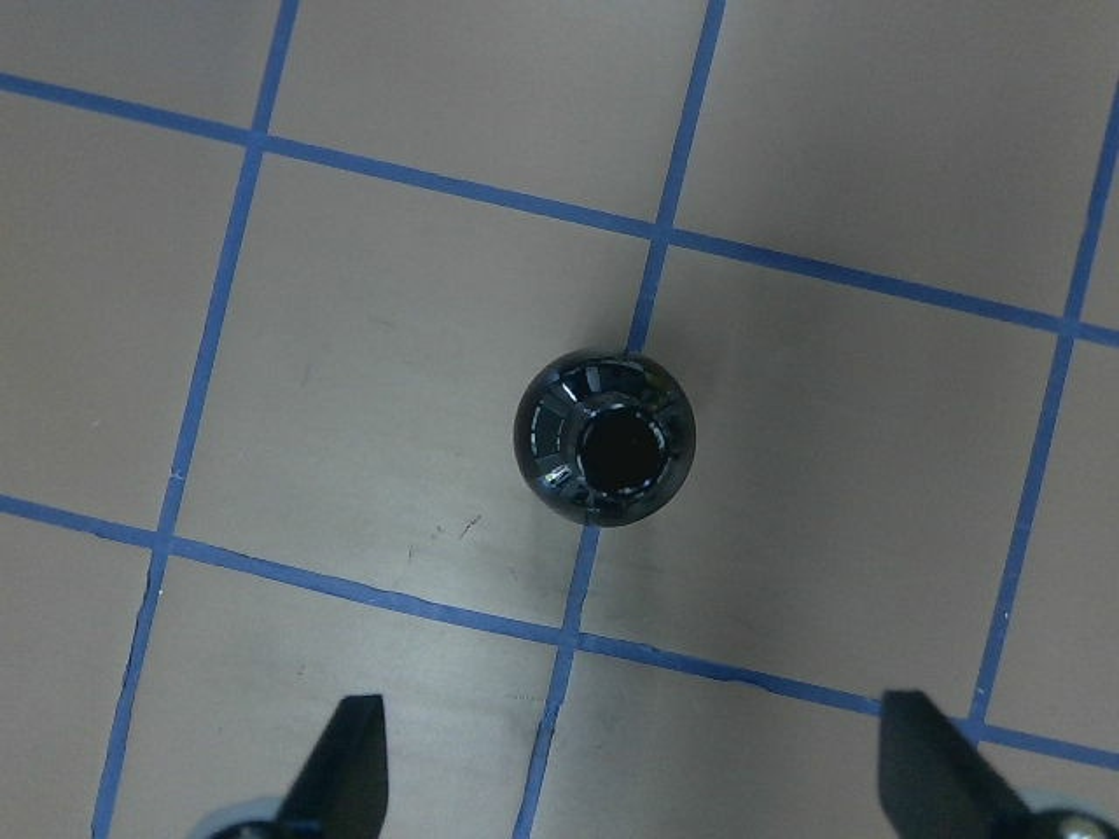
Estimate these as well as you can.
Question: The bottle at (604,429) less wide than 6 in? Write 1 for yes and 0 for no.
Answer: 1

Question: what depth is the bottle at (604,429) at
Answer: 0.221 m.

